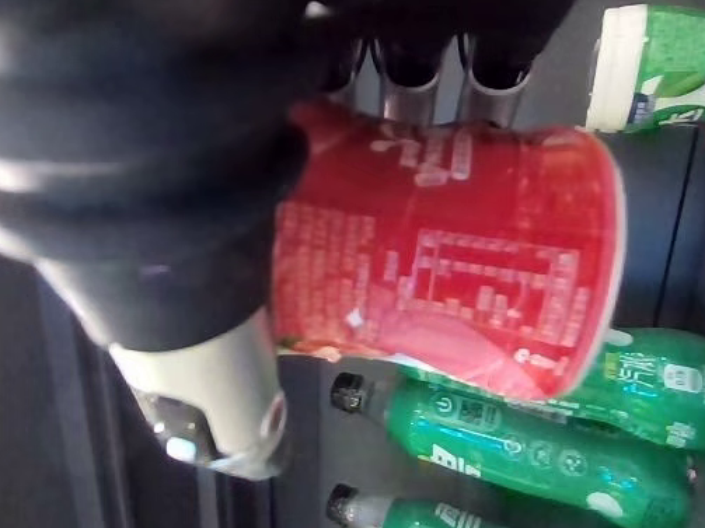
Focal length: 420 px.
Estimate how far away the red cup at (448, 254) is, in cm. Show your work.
Real size ≈ 5.6 cm
Edge pixels: (436, 370), (463, 124)
Size in the image = sqrt((463 - 436)^2 + (370 - 124)^2) = 247 px
Depth = focal length * real size / size in the image = 420 * 5.6 / 247 = 9.5 cm
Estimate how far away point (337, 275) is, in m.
0.090
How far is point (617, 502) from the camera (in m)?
0.259
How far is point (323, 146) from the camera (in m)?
0.093
